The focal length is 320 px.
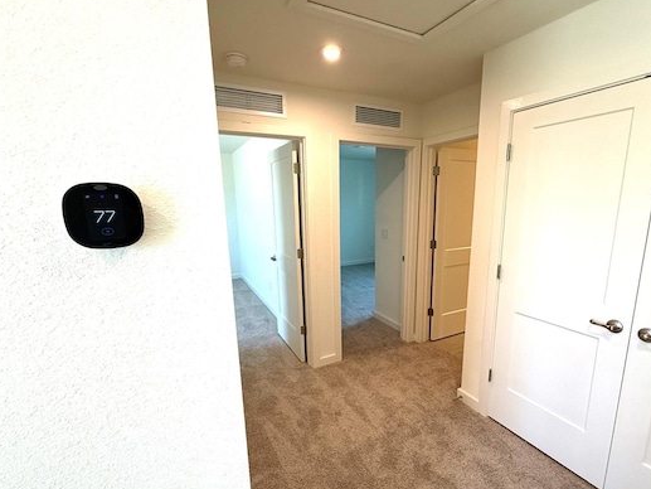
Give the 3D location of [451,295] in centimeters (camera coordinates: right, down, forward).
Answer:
(139, 57, 338)

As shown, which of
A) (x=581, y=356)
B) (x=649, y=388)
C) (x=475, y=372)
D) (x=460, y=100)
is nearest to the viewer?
(x=649, y=388)

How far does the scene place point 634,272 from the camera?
1.33m

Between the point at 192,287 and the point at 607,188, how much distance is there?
5.83 feet

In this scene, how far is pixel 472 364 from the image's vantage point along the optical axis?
7.06 ft

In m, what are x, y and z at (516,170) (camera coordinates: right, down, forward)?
(1.09, -0.41, 1.77)

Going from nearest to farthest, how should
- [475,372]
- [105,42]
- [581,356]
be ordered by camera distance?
[105,42] < [581,356] < [475,372]

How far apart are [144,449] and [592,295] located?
1.89m

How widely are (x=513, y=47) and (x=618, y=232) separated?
3.76 ft

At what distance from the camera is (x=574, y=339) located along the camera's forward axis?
156cm

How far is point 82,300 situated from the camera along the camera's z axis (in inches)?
22.8

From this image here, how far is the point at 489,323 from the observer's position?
1.98m

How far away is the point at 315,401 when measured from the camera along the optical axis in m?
2.35

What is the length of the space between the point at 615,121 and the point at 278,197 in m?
2.52

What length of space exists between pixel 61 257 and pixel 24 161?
153mm

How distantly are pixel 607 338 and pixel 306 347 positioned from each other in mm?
2207

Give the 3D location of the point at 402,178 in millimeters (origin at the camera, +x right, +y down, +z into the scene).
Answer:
(798, -662, 3279)

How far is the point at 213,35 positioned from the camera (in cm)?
186

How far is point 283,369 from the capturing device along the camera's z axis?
9.33 ft

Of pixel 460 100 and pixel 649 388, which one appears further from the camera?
pixel 460 100

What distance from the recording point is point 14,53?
526mm

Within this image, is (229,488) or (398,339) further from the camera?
(398,339)
